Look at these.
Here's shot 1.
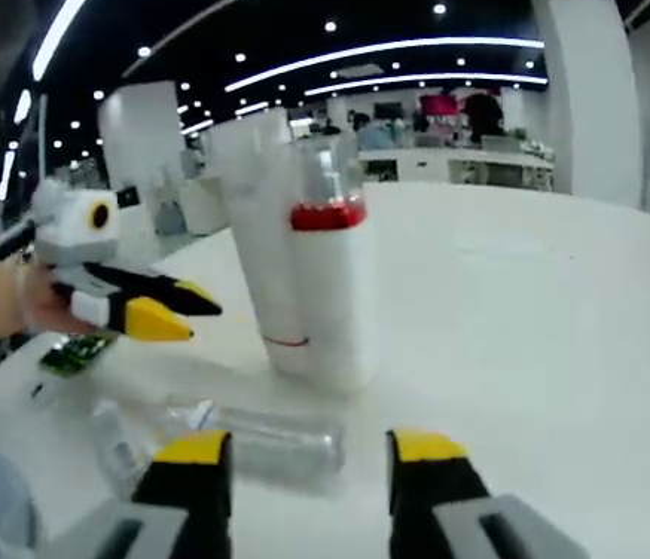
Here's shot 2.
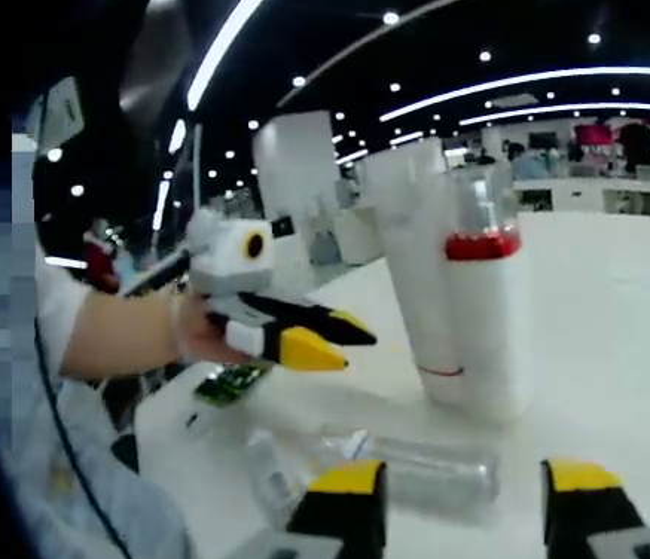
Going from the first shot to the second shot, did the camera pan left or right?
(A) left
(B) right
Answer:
A
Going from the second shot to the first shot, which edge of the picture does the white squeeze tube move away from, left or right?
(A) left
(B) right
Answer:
B
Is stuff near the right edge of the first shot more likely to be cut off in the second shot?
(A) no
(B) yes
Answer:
B
